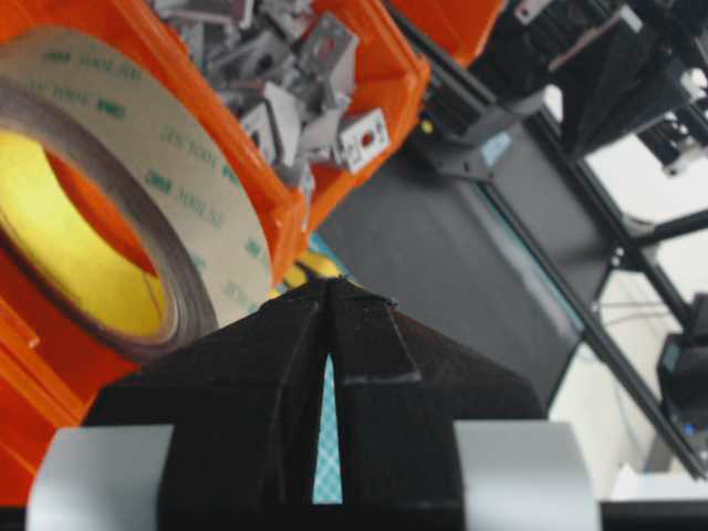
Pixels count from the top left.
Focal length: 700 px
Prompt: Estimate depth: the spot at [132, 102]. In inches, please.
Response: 7.2

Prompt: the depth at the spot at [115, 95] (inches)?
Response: 7.2

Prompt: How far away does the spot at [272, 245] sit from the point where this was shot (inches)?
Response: 10.4

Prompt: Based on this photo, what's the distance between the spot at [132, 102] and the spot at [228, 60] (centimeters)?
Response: 12.9

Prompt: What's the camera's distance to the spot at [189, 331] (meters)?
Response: 0.213

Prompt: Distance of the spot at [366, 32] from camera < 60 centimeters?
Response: yes

